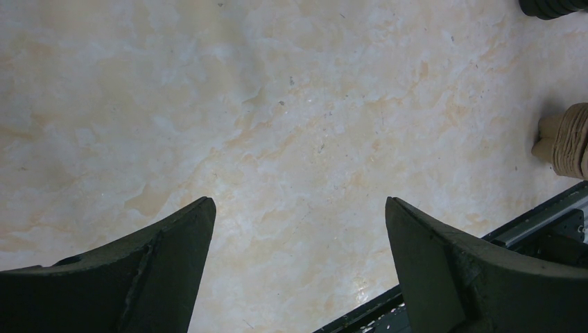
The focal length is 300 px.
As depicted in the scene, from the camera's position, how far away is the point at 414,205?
0.409 m

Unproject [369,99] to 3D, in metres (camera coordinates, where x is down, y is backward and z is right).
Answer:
(-0.079, -0.355, 0.084)

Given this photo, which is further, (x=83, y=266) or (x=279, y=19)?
(x=279, y=19)

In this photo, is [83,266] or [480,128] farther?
[480,128]

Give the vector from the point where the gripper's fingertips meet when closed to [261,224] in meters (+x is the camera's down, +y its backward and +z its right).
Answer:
(0.046, -0.189, -0.043)

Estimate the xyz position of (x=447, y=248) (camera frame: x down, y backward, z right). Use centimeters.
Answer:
(2.4, -8.8, 4.4)

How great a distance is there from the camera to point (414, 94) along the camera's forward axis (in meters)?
0.375

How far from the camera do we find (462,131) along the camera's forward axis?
0.413m

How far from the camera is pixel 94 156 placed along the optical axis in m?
0.270

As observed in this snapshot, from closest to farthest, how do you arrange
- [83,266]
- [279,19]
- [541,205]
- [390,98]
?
[83,266] < [279,19] < [390,98] < [541,205]

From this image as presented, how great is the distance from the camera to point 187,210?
0.126 metres

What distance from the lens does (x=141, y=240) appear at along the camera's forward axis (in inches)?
3.63

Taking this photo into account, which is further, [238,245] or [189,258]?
[238,245]

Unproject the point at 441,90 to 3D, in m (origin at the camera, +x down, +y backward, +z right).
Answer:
(-0.099, -0.388, 0.185)

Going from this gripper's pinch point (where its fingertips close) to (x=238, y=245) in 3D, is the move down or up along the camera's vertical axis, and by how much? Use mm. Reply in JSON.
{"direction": "down", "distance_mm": 69}

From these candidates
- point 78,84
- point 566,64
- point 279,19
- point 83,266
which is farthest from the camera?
point 566,64

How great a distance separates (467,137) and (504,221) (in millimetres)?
172

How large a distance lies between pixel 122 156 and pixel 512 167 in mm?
531

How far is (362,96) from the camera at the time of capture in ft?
1.152

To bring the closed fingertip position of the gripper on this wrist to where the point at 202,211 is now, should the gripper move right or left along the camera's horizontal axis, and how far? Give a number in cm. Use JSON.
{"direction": "left", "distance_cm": 4.3}

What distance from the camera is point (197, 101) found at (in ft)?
0.956

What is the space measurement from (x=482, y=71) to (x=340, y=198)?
0.873ft

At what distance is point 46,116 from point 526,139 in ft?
1.991

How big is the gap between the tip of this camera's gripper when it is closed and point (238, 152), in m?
0.180

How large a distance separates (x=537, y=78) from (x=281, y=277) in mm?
469

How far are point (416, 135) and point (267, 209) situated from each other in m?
0.213

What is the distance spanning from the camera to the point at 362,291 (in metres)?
0.407
